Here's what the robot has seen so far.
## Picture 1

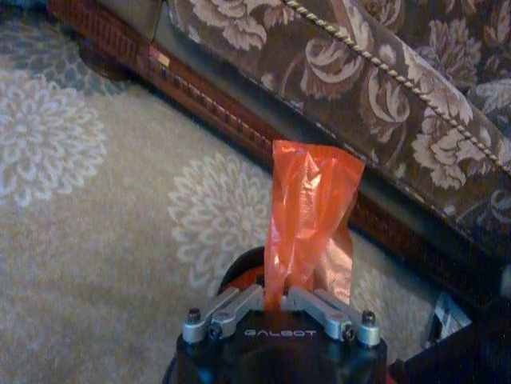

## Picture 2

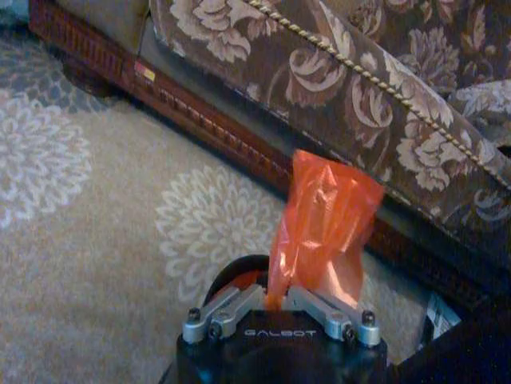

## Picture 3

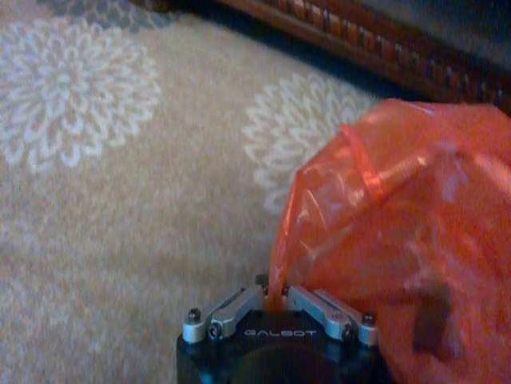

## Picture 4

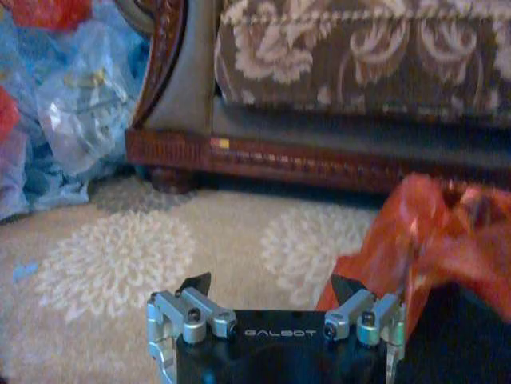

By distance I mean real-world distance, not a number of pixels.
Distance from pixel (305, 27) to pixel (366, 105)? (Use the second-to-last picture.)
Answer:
~22.8 centimetres.
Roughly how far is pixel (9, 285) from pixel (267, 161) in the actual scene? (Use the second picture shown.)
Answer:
~61.7 centimetres.
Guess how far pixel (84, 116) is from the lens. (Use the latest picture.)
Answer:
~75.4 centimetres.
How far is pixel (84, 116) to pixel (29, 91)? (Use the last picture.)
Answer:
~15.5 centimetres.
